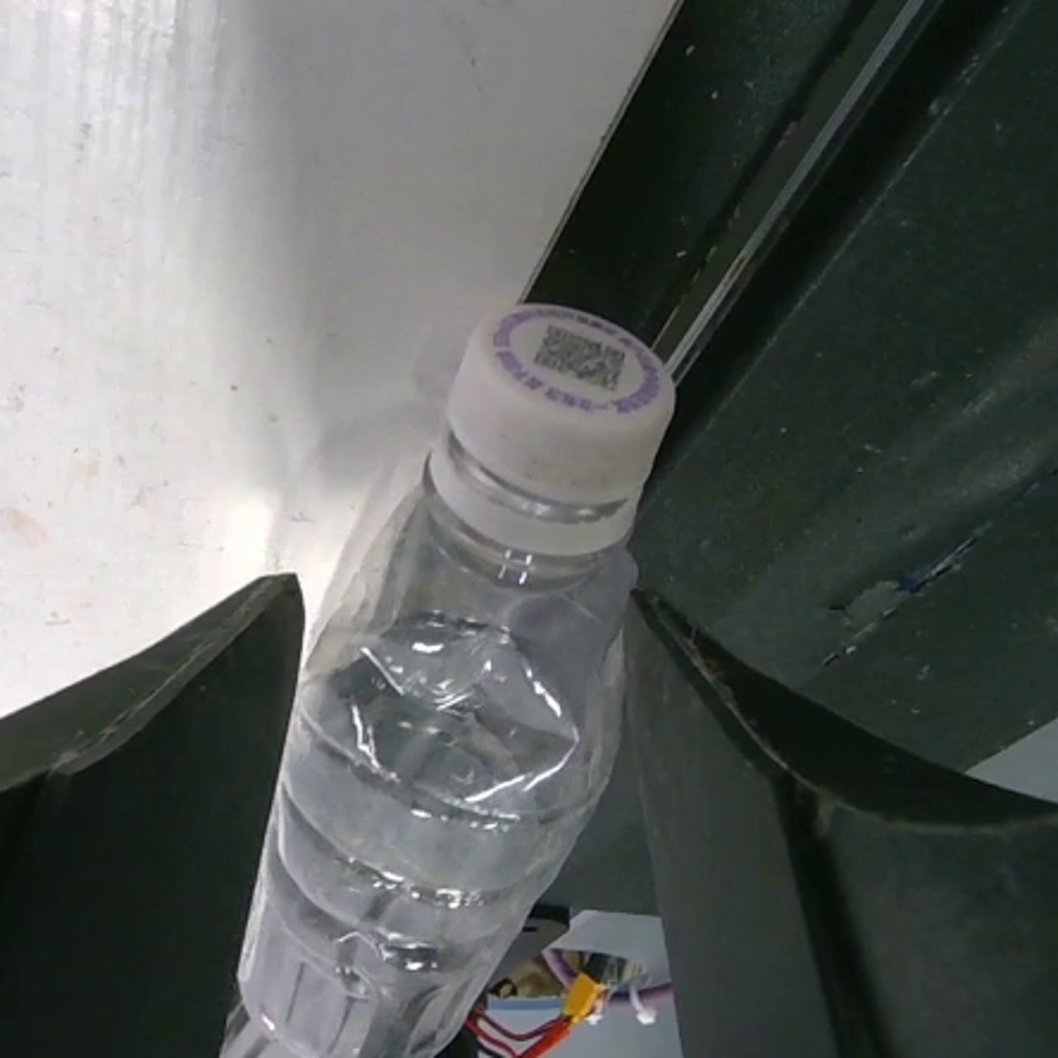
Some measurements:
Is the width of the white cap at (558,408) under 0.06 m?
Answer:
Yep
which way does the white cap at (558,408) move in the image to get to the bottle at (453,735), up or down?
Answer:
Down
